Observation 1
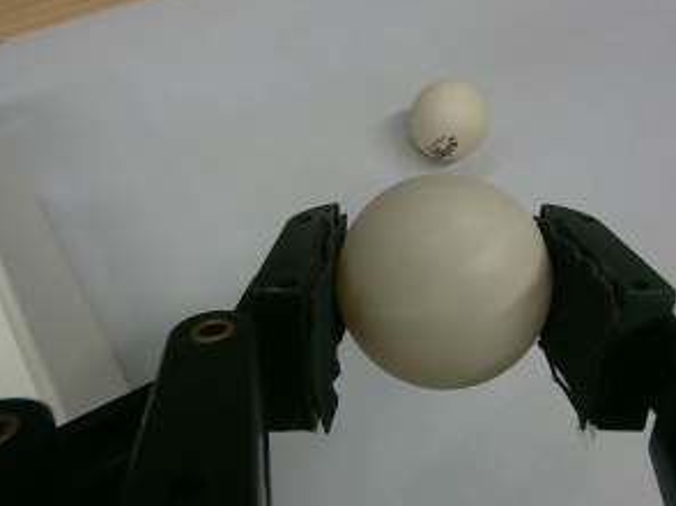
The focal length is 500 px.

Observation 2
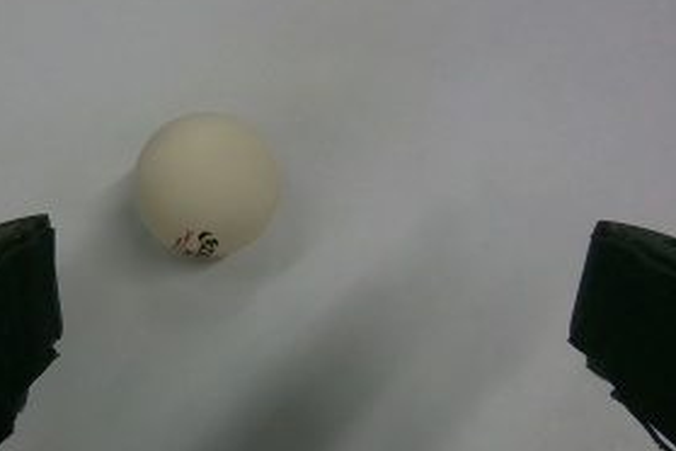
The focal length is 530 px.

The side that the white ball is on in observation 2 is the left.
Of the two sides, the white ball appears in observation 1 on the right.
